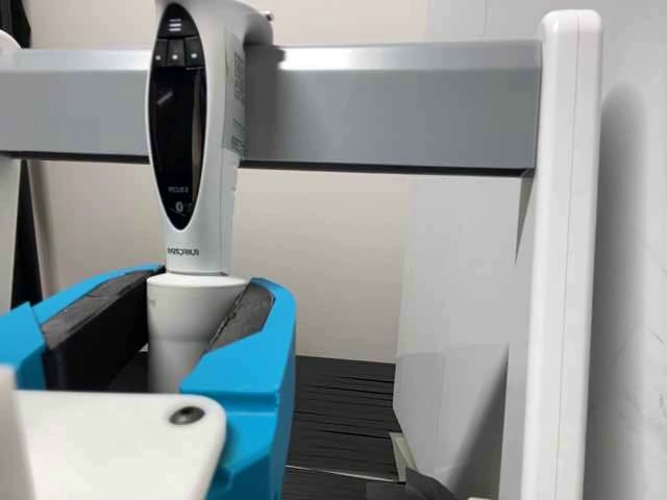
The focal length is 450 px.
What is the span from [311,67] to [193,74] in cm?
8.6

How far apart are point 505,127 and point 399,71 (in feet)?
0.156

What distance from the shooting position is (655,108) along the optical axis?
0.567 ft

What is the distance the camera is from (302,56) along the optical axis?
191 mm

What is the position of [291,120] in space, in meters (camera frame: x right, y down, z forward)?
(-0.017, -0.055, 0.190)

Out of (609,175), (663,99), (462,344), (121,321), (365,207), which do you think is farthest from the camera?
(365,207)

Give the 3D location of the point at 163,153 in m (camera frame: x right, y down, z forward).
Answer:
(-0.043, -0.025, 0.117)

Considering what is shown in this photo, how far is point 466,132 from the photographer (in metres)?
0.178

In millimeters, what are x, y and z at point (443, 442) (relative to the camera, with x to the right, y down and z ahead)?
(88, 153, 365)

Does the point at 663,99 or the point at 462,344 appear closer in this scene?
the point at 663,99

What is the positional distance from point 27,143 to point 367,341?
2.342 ft

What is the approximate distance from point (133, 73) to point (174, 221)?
12.0 cm

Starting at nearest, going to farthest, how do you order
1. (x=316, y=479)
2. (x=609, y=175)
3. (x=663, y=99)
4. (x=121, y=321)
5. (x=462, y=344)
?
1. (x=121, y=321)
2. (x=663, y=99)
3. (x=609, y=175)
4. (x=462, y=344)
5. (x=316, y=479)

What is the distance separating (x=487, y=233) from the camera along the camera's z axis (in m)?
0.295

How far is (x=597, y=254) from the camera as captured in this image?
0.656 ft

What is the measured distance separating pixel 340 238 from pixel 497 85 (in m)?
0.665

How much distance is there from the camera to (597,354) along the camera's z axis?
19.8cm

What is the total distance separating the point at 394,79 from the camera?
0.604 feet

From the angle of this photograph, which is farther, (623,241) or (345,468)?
(345,468)

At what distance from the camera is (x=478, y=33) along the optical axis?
0.325 meters

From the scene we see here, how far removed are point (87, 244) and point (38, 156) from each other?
81.5cm

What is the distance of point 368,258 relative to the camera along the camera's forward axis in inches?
32.88

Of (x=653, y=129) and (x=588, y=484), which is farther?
(x=588, y=484)
